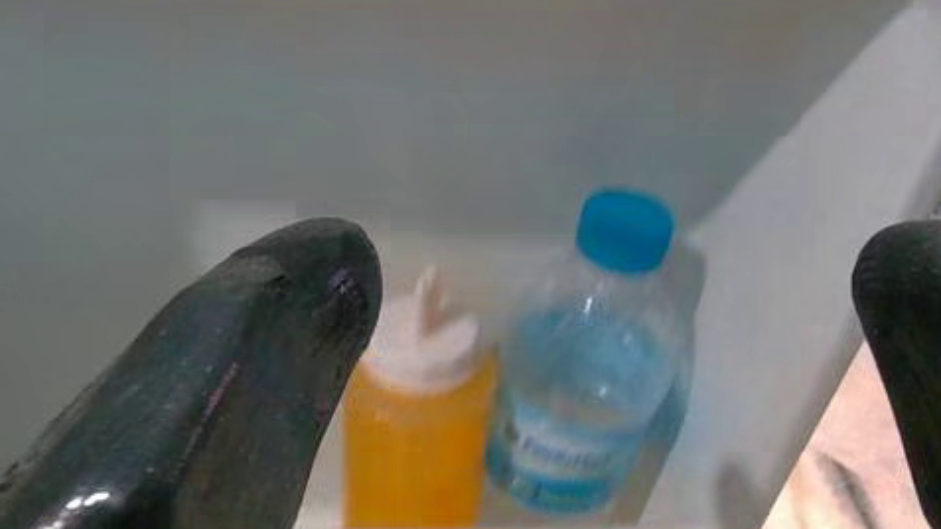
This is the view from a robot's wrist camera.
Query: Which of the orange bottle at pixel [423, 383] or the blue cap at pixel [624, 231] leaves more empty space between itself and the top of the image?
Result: the orange bottle
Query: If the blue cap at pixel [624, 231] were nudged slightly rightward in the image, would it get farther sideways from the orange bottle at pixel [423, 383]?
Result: yes
